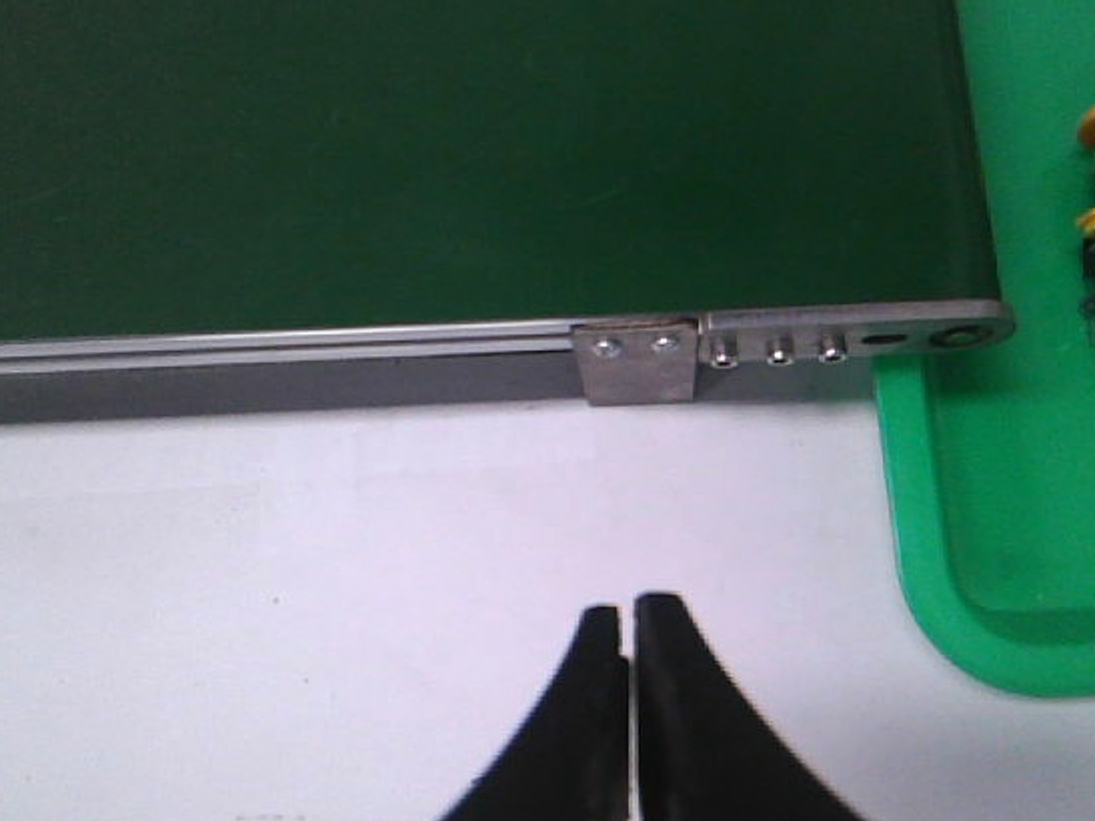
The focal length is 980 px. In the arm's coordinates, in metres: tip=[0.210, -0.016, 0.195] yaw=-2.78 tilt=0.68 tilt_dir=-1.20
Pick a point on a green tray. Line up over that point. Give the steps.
Green tray: pixel (1079, 485)
Spot straight below the gripper: (652, 713)
Gap right in the picture ≈ 0.131 m
Gap up in the picture ≈ 0.065 m
Picture right, in the arm's axes = (cos(yaw), sin(yaw)) = (cos(-2.78), sin(-2.78)) = (-0.935, -0.354)
Picture up, in the arm's axes = (-sin(yaw), cos(yaw)) = (0.354, -0.935)
Move = gap right × picture right + gap up × picture up = 0.131 × (-0.935, -0.354) + 0.065 × (0.354, -0.935) = (-0.099, -0.107) m
New position = tip + move = (0.210, -0.016) + (-0.099, -0.107) = (0.111, -0.123) m
Distance to move = √((-0.099)² + (-0.107)²) = 0.146 m
Already lined up (within 0.02 m)? 0.146 ≥ 0.02, so no
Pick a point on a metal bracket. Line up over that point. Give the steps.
Metal bracket: pixel (631, 361)
Spot straight below the gripper: (652, 713)
Gap right in the picture ≈ -0.003 m
Gap up in the picture ≈ 0.091 m
Picture right, in the arm's axes = (cos(yaw), sin(yaw)) = (cos(-2.78), sin(-2.78)) = (-0.935, -0.354)
Picture up, in the arm's axes = (-sin(yaw), cos(yaw)) = (0.354, -0.935)
Move = gap right × picture right + gap up × picture up = -0.003 × (-0.935, -0.354) + 0.091 × (0.354, -0.935) = (0.035, -0.084) m
New position = tip + move = (0.210, -0.016) + (0.035, -0.084) = (0.245, -0.100) m
Distance to move = √(0.035² + (-0.084)²) = 0.091 m
Already lined up (within 0.02 m)? 0.091 ≥ 0.02, so no
